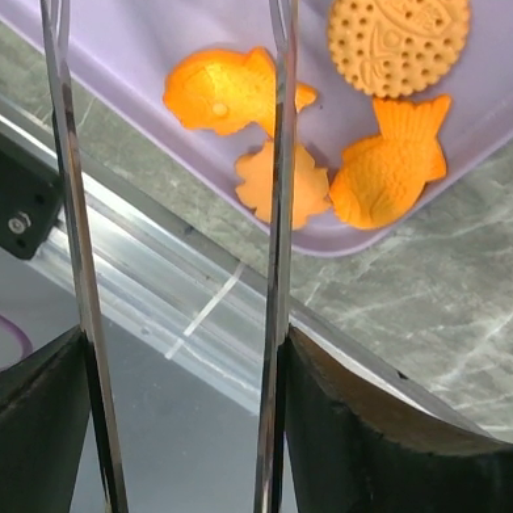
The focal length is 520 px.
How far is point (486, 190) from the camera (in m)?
0.219
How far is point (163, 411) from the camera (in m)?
0.385
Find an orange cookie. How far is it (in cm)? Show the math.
Position in the image: (399, 19)
Edges: (329, 28), (469, 28)
Size in the image = 469 − 329 = 140 px
Real size ≈ 4.7 cm
Depth = focal length × real size / size in the image = 520 × 4.7 / 140 = 17.5 cm
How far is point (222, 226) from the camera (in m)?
0.274
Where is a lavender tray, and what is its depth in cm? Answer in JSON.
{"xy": [143, 12], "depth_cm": 21.5}
